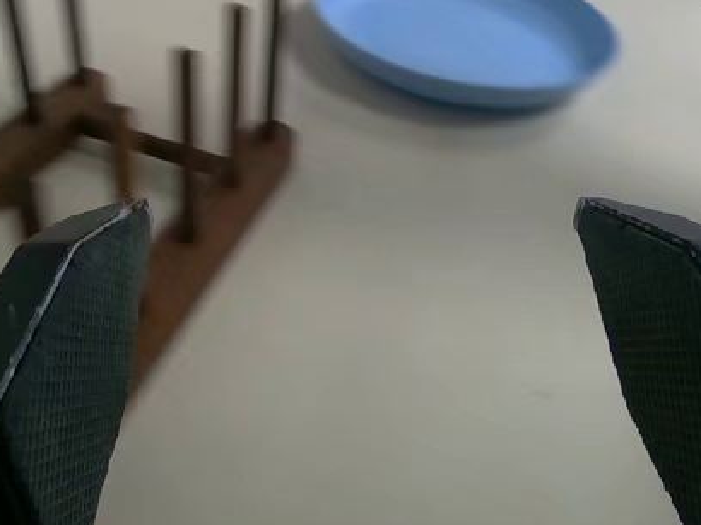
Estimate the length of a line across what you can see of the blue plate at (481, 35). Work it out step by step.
True span ≈ 18.5 cm
Edge pixels: (316, 2), (609, 61)
Span in pixels = √((609 - 316)² + (61 - 2)²) = 299 px
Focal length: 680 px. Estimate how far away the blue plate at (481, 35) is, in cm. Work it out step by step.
Depth = focal length × true span / span in pixels = 680 × 18.5 / 299 = 42.1 cm
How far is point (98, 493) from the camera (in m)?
0.078
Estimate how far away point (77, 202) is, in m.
0.295
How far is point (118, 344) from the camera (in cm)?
8.7
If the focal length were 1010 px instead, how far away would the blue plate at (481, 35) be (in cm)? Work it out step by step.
Depth = focal length × true span / span in pixels = 1010 × 18.5 / 299 = 62.5 cm
